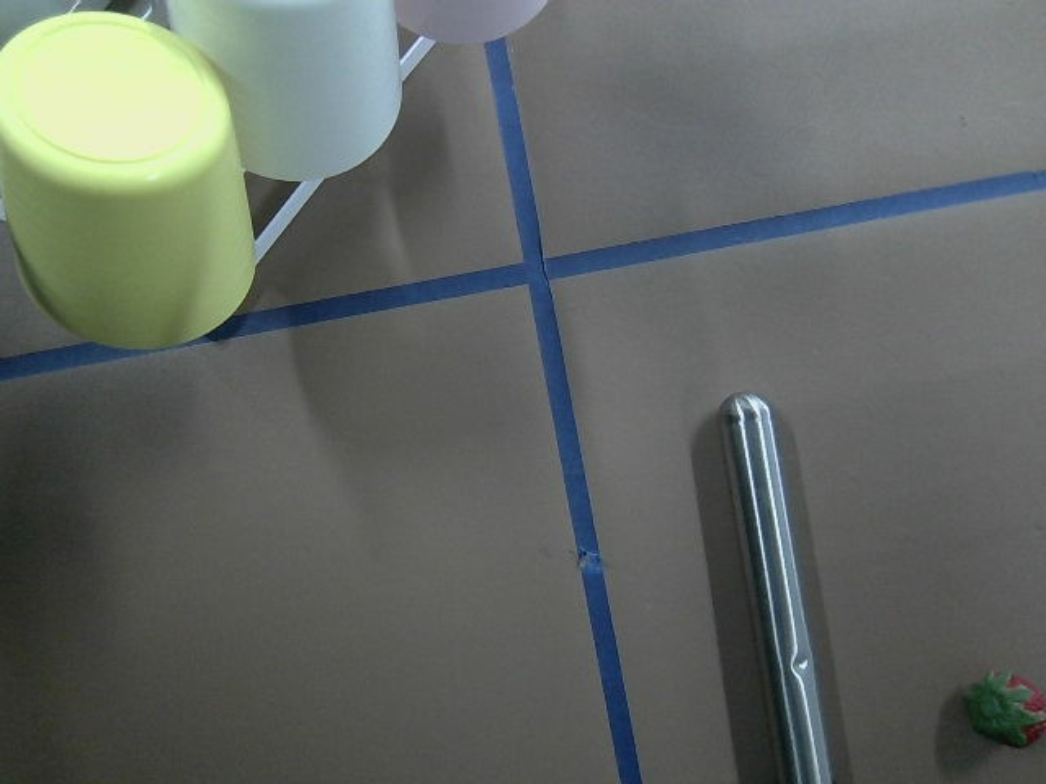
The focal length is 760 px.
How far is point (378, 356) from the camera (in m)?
0.344
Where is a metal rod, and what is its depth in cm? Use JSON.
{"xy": [754, 458], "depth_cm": 33.0}
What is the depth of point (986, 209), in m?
0.346
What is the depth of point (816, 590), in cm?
34.6
